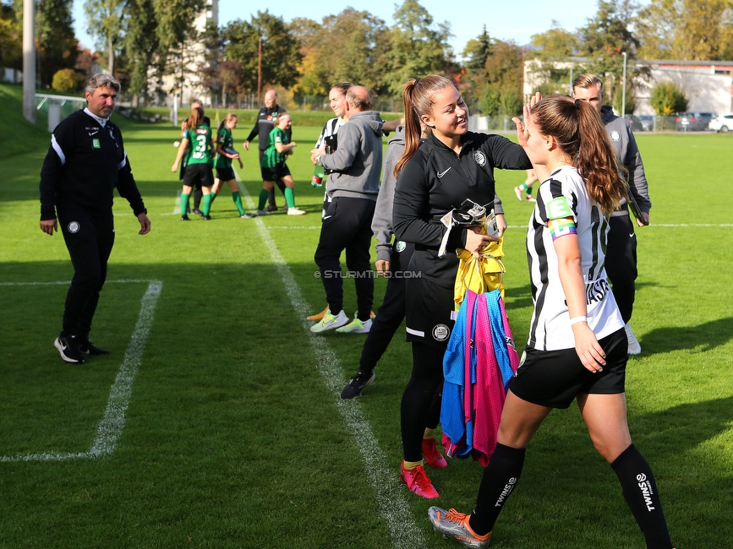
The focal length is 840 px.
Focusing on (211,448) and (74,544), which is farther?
(211,448)

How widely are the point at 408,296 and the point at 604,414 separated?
1.27 m

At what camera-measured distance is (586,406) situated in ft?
10.4

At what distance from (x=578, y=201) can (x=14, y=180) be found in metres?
21.3

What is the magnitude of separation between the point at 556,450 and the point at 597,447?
157 centimetres

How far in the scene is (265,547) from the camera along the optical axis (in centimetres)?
366

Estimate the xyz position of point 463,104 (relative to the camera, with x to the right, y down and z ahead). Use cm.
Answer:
(45, -78, 385)

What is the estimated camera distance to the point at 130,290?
9257mm

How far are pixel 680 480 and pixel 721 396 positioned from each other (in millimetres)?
1585

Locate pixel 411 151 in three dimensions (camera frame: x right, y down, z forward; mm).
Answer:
(216, -592, 4027)

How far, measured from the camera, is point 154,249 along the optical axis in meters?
11.9

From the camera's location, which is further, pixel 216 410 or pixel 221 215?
pixel 221 215

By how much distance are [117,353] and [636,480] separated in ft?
15.8

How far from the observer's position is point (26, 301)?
870 cm

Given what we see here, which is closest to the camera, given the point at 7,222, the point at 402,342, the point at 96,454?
the point at 96,454

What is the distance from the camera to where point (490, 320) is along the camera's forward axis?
3.83m

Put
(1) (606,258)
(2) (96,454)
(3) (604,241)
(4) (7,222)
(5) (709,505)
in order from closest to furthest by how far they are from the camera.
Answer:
(3) (604,241), (5) (709,505), (2) (96,454), (1) (606,258), (4) (7,222)

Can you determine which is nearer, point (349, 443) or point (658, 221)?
point (349, 443)

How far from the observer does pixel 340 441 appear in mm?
4922

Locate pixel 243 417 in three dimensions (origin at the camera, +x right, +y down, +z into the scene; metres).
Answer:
(-0.79, 0.91, 5.33)

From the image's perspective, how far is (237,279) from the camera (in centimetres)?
991

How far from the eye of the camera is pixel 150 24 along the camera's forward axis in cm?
7999

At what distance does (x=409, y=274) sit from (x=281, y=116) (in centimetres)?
1104
